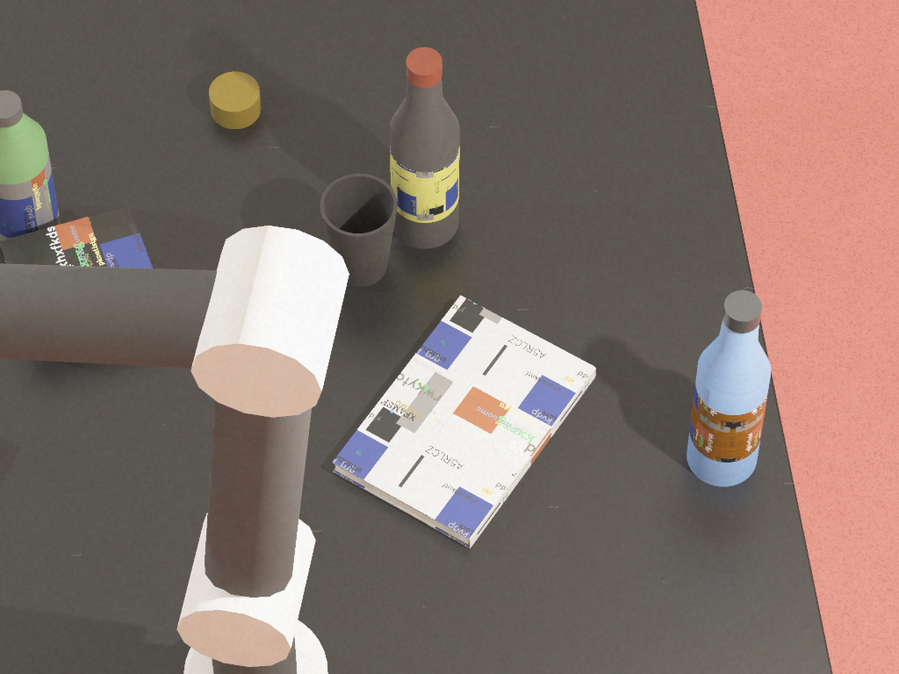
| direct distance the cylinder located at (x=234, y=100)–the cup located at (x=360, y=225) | 0.18 m |
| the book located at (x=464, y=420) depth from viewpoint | 2.78 m |
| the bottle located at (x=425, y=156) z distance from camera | 2.78 m |
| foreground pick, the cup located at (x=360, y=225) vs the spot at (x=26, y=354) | The spot at (x=26, y=354) |
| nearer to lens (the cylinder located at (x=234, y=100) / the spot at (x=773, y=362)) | The cylinder located at (x=234, y=100) |
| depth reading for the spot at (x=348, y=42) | 3.03 m |
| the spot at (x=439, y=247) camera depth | 2.90 m |
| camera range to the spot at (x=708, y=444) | 2.72 m |
